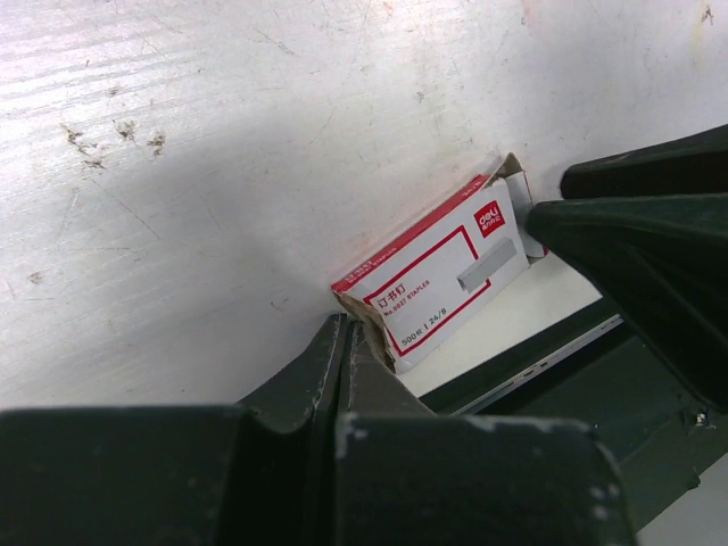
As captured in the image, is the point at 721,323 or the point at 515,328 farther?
the point at 515,328

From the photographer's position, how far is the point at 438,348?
0.17m

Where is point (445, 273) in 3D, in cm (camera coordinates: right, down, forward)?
(2.8, -0.2, 15.2)

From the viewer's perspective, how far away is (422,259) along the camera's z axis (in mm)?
148

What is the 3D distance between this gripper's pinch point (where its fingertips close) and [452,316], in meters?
0.04

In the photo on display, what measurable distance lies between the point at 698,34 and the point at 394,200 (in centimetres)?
16.1

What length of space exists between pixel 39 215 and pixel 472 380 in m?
0.16

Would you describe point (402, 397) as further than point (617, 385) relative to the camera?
No

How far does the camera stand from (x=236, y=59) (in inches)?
4.72

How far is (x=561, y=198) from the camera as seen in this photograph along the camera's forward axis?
180 mm

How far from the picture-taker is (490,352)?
184 millimetres

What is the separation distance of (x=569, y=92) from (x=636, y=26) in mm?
42

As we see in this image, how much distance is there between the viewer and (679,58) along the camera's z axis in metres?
0.19

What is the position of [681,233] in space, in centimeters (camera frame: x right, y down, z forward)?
(7.7, -1.1, 10.6)

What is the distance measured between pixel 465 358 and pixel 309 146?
4.04 inches

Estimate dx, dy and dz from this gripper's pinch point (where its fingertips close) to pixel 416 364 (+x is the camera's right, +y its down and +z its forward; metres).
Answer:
(0.024, 0.013, 0.008)

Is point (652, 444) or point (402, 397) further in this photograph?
point (652, 444)

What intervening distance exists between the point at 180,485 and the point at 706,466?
36.0cm

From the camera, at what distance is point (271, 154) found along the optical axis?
0.13 meters

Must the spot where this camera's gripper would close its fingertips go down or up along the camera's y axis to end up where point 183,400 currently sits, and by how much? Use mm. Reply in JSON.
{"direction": "down", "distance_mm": 20}

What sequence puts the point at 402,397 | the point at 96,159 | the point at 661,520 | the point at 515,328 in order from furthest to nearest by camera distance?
the point at 661,520
the point at 515,328
the point at 96,159
the point at 402,397

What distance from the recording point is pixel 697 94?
7.86 inches

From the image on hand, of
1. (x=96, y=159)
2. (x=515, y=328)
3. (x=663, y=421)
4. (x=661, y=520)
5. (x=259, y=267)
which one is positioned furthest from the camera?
(x=661, y=520)

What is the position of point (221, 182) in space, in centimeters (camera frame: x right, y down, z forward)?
(-4.0, -2.7, 12.6)

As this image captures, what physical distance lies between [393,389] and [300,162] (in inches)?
3.06

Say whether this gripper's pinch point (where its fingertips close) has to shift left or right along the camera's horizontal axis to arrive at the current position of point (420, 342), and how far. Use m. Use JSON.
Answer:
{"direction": "right", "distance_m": 0.025}

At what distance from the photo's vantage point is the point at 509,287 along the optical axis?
0.590ft
